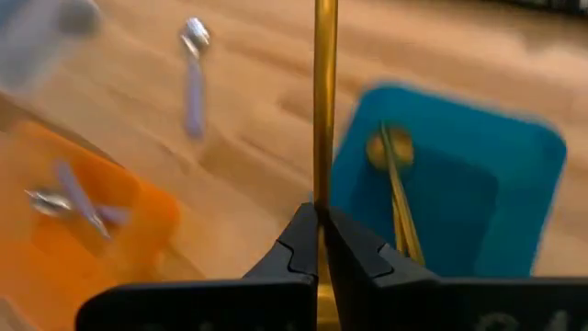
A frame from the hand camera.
camera to the surface at (467, 53) distance pls
(A) 4 in (B) 6 in (C) 2 in (D) 11 in
Answer:
D
How far away does the surface at (30, 265) sit from the point where this was shot?
(A) 27 in (B) 6 in (C) 13 in
Answer:
C
If I'm looking through this camera, how far away is the surface at (112, 240)?
(A) 6 in (B) 12 in
Answer:
B
how far away is the surface at (542, 38) from the camera in this shot
(A) 5 in (B) 11 in
Answer:
B
